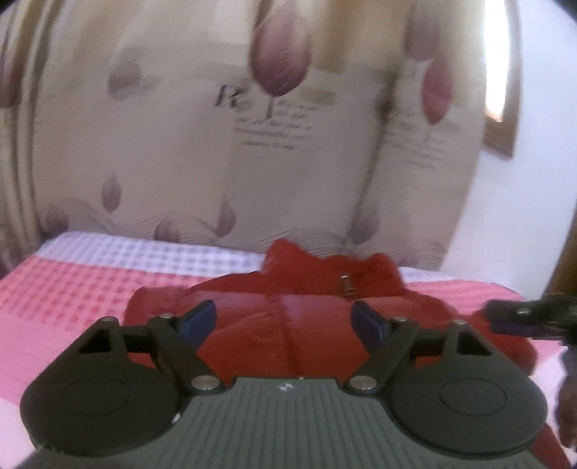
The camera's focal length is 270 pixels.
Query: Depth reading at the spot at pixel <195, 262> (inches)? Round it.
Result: About 18 inches
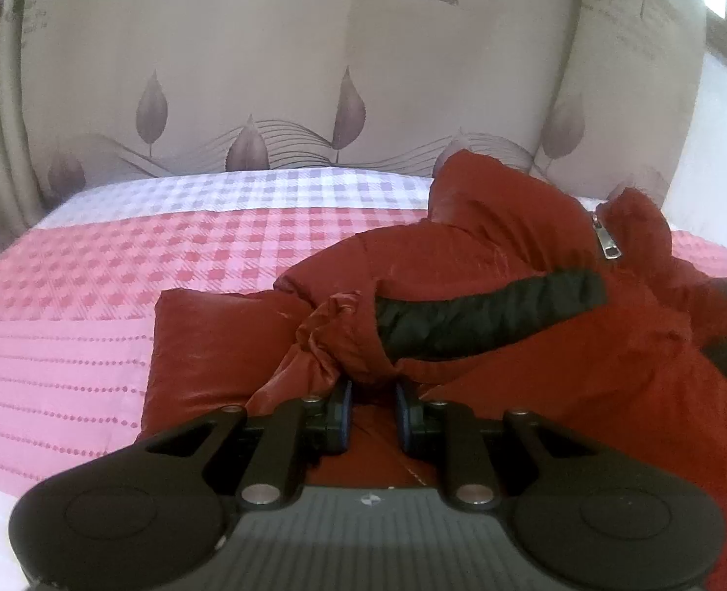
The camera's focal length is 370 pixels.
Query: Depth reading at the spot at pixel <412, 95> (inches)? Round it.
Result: About 14 inches
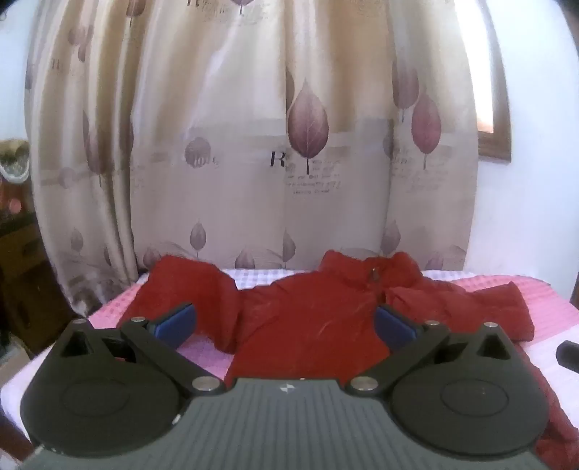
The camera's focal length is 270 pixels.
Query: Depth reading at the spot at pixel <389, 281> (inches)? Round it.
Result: About 21 inches
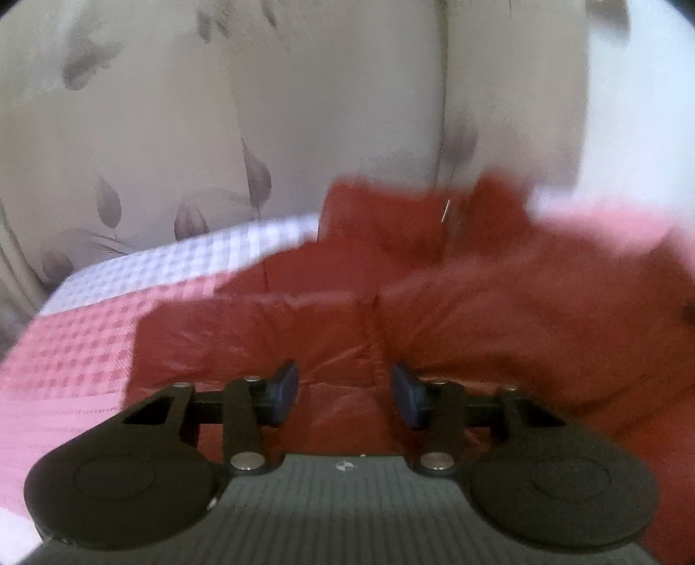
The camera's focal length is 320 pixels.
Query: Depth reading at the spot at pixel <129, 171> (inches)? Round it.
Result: About 14 inches
